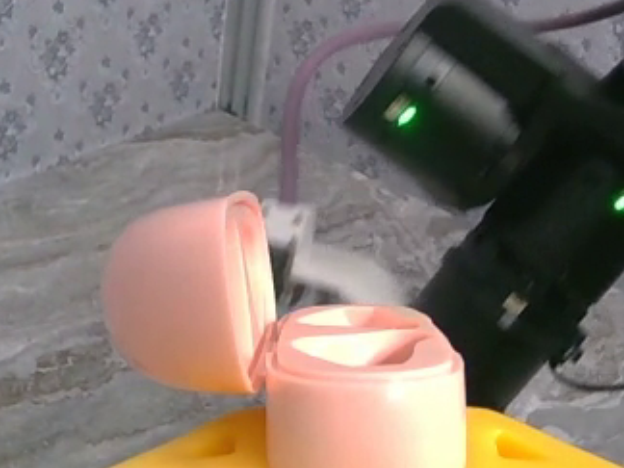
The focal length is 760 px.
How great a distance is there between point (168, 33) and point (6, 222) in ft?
0.951

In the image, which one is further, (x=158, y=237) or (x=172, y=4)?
(x=172, y=4)

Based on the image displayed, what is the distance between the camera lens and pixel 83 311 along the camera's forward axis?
22.10 inches

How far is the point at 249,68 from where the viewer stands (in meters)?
0.920

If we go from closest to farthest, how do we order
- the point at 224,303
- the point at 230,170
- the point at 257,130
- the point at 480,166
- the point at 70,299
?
the point at 224,303
the point at 480,166
the point at 70,299
the point at 230,170
the point at 257,130

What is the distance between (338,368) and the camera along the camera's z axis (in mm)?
71

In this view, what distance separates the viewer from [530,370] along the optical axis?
11.60 inches

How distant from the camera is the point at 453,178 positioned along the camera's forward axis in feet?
0.888

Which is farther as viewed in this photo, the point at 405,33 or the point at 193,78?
the point at 193,78

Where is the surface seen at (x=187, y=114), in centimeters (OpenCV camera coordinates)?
(-14.6, -14.2, 89.5)

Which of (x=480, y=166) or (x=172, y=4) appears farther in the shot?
(x=172, y=4)

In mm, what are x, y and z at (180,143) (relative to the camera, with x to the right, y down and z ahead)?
(-140, -98, 811)

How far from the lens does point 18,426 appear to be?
465 mm

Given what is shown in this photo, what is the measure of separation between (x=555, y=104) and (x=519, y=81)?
0.015 metres

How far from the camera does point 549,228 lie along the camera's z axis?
10.80 inches

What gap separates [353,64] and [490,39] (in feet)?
2.006

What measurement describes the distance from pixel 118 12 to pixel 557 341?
0.602m

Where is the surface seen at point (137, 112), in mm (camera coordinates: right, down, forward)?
(-190, -134, 832)

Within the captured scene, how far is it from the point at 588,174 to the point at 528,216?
0.027 m

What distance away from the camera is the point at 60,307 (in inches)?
22.04

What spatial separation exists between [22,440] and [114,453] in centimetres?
5.4

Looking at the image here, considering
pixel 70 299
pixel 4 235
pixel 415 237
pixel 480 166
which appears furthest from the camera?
pixel 415 237

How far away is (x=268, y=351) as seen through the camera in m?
0.079
